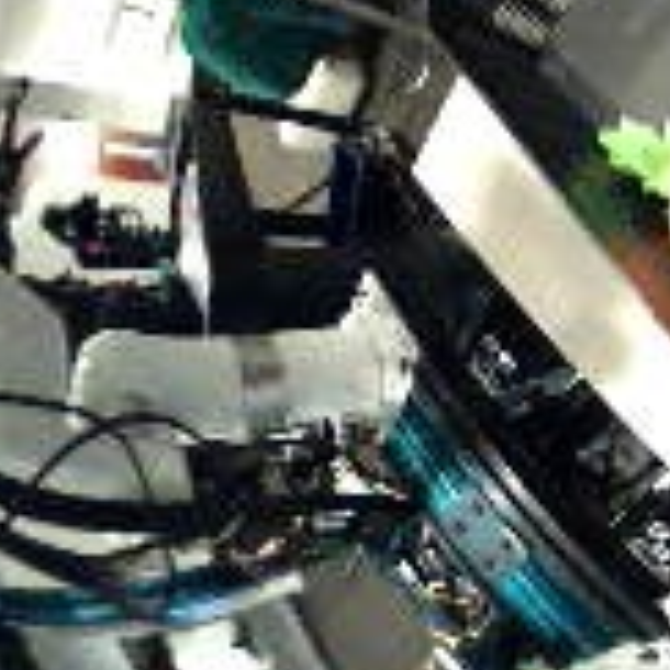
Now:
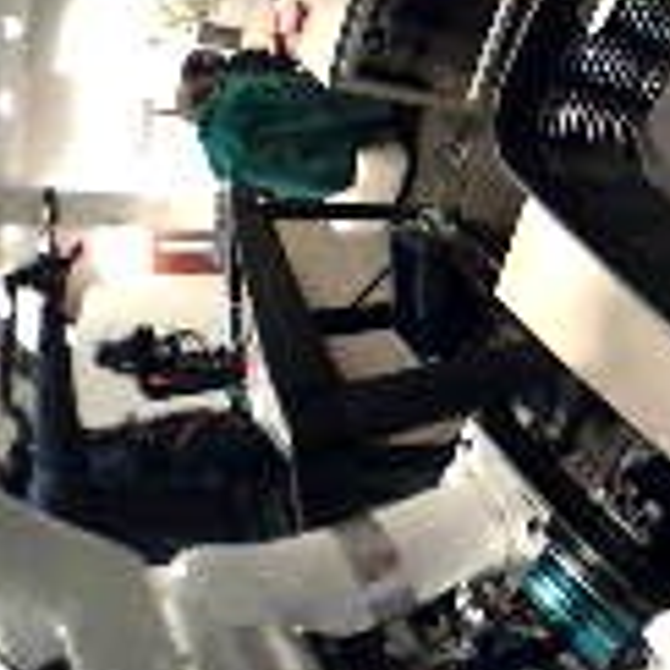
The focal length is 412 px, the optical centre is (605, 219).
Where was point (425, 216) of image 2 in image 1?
[370, 133]
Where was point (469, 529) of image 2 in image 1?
[353, 367]
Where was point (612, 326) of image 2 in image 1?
[512, 199]
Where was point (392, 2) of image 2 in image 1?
out of view
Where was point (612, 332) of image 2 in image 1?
[511, 204]
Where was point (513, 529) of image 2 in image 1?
[389, 372]
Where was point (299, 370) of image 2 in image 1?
[230, 232]
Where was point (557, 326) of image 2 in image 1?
[464, 197]
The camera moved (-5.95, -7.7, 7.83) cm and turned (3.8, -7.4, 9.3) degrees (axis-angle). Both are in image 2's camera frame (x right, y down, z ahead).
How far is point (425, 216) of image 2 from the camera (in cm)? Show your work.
Same point in image 1: (370, 133)
Lens distortion: too large to triangulate
Estimated depth ~ 126.8 cm
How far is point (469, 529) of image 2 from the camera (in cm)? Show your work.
Same point in image 1: (353, 367)
Lens distortion: too large to triangulate
Estimated depth ~ 32.7 cm
